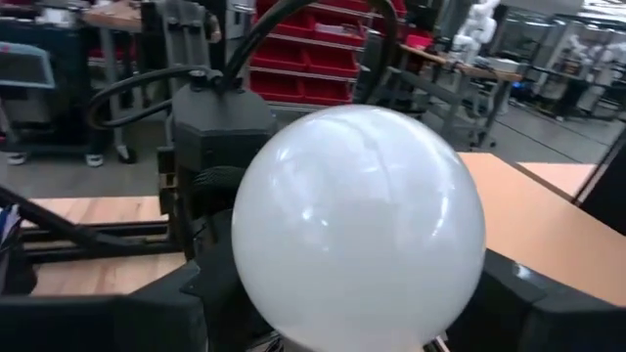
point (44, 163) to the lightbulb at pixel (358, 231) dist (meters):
2.689
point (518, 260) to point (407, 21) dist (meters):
3.868
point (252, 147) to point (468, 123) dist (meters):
3.672
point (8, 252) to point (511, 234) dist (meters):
0.981
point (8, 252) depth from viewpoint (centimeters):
42.4
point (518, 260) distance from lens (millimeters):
704
